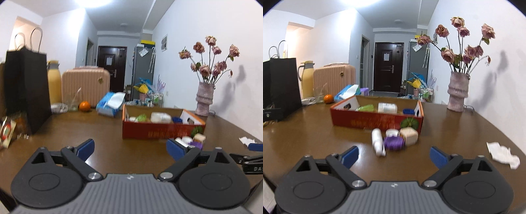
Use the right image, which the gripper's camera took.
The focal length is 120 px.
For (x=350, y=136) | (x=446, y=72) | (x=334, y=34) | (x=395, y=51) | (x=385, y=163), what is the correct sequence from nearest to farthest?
(x=385, y=163) → (x=350, y=136) → (x=446, y=72) → (x=334, y=34) → (x=395, y=51)

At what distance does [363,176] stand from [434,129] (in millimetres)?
318

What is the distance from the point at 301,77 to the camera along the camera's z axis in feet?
2.321

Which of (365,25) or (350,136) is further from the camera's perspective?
(365,25)

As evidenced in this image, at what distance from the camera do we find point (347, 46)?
2468mm

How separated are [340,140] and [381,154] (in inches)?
5.74

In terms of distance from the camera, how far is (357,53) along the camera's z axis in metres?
3.108

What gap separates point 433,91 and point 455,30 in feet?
4.174

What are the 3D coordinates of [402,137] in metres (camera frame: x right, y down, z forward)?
(0.022, 0.051, 0.343)

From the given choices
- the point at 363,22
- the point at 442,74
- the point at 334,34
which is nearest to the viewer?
the point at 442,74

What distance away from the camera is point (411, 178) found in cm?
23.5

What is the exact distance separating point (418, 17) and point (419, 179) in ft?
13.223

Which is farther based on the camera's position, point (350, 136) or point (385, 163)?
point (350, 136)

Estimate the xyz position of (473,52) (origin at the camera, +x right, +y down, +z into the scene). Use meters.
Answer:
(0.402, -0.341, 0.463)

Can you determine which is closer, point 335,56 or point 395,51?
point 335,56

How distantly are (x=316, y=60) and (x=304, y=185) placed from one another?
369.4cm

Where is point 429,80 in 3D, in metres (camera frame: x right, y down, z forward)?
(0.806, -0.895, 2.660)

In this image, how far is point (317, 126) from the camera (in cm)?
41.2

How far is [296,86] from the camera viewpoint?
0.556 m

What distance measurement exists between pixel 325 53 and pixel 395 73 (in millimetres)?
2892

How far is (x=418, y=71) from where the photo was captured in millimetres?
3024

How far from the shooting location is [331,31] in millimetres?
2292

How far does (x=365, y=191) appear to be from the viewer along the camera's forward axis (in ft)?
0.163
